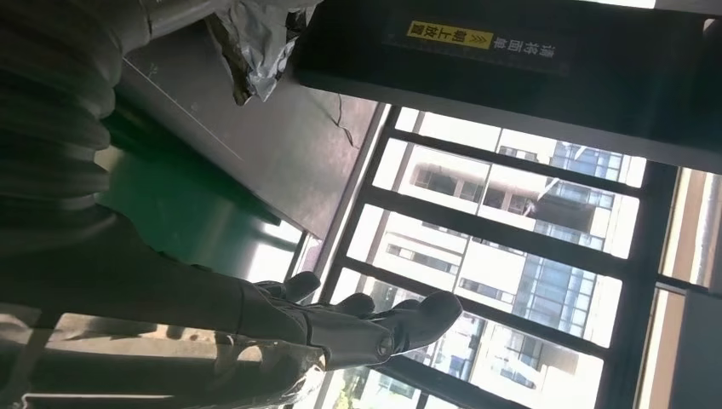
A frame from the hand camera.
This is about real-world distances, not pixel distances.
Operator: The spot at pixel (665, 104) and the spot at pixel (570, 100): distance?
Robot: approximately 2.8 inches
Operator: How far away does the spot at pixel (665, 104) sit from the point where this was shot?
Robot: approximately 11.6 inches
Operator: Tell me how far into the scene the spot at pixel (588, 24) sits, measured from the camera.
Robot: approximately 12.4 inches
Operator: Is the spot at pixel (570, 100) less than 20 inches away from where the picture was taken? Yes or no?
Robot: yes
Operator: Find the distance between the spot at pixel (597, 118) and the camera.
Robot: approximately 12.1 inches
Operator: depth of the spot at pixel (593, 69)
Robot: approximately 12.2 inches
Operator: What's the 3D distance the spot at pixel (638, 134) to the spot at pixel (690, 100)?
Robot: approximately 1.8 inches
